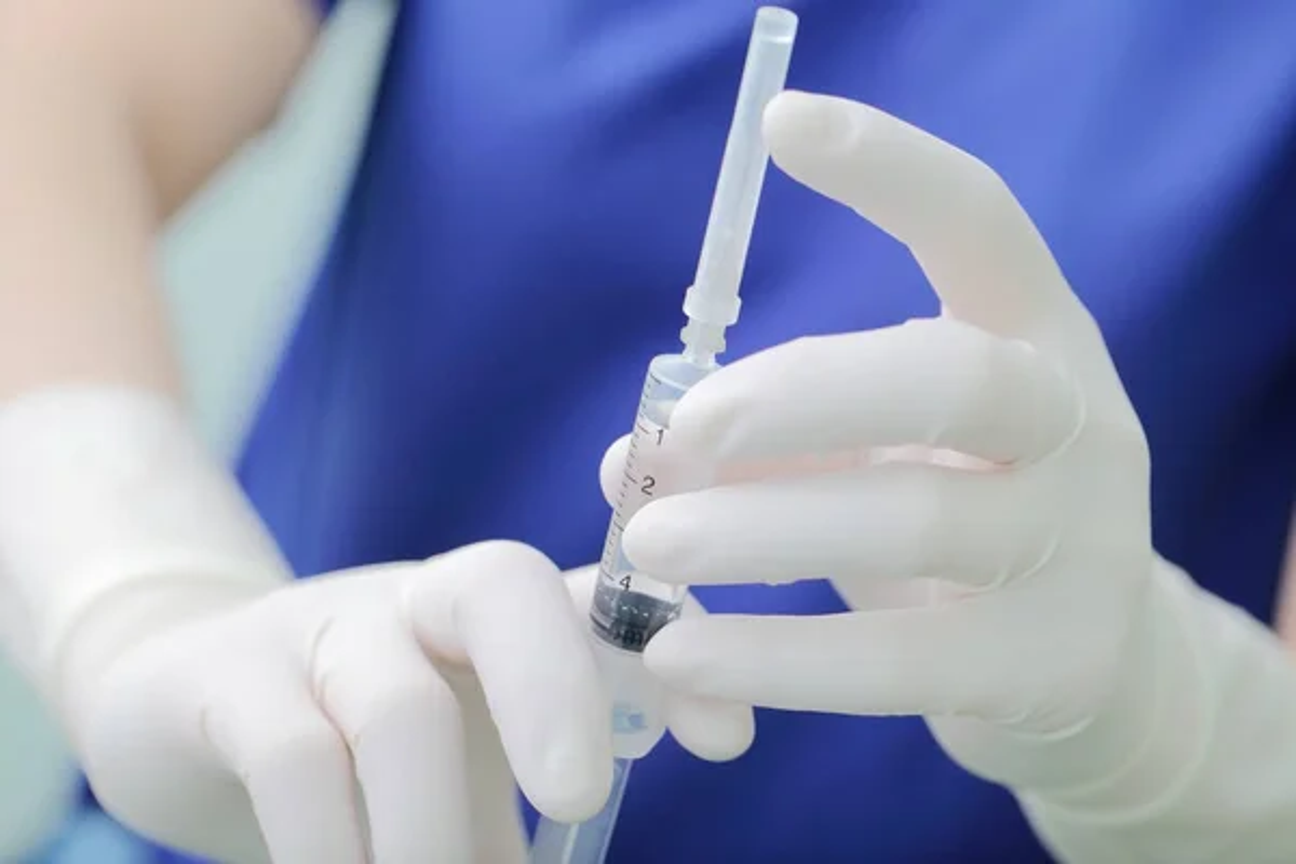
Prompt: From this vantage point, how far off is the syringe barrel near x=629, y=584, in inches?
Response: around 16.0 in

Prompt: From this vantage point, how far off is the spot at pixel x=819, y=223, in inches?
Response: around 20.5 in

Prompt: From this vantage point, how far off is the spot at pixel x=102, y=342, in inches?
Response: around 19.1 in

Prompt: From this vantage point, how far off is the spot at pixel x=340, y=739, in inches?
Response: around 15.9 in

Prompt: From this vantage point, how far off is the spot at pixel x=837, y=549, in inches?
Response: around 15.3 in

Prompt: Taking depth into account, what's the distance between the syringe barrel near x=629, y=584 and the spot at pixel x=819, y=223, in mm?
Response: around 141 mm

